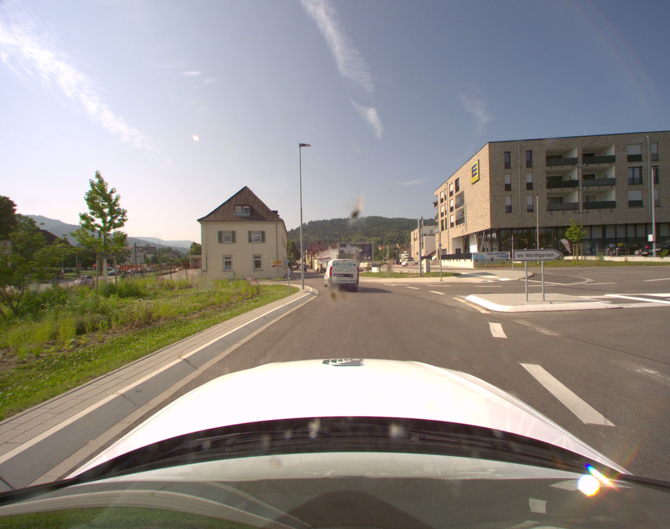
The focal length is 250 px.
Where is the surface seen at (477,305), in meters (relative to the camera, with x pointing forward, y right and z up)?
(9.26, 5.27, -1.50)

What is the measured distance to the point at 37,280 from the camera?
815 cm

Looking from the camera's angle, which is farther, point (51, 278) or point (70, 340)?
point (51, 278)

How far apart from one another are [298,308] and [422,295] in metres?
6.87

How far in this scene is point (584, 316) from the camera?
23.0ft

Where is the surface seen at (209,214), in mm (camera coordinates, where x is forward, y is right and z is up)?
(37282, -18434, 7257)

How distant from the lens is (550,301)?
8234mm

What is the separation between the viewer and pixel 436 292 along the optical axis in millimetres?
13549

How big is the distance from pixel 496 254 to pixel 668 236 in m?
25.6

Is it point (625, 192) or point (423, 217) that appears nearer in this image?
point (423, 217)

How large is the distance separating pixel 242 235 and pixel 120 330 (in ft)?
108

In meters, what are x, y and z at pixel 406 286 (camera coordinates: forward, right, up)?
(17.65, 5.00, -1.51)

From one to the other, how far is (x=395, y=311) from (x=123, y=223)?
14.3 m

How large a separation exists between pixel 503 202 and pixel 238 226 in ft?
125

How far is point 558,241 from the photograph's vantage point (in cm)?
3615

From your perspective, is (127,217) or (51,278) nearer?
(51,278)

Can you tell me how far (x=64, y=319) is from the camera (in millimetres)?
5835

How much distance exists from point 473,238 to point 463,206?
606 centimetres

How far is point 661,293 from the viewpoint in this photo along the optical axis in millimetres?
9853

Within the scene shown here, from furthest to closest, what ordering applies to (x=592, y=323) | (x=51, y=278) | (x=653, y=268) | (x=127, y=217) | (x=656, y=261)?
(x=656, y=261), (x=653, y=268), (x=127, y=217), (x=51, y=278), (x=592, y=323)

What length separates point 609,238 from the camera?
116 ft

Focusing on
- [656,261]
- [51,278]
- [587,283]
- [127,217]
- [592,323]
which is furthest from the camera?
[656,261]

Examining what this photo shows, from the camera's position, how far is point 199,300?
9.97m
